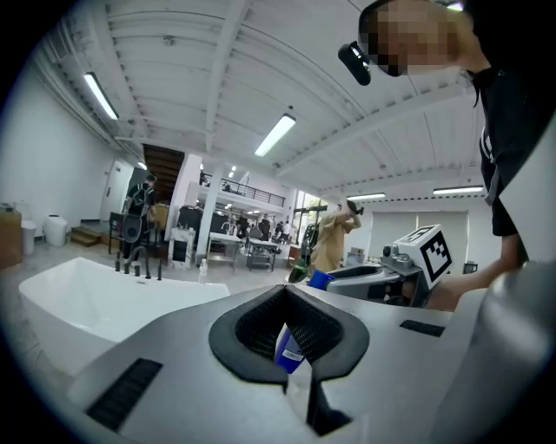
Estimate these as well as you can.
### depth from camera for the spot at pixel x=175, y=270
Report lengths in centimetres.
209.5 cm

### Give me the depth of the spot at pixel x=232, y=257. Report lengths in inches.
127.6 in

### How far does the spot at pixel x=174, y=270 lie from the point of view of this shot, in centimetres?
207.9 cm

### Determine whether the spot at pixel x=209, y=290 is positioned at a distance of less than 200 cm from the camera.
yes

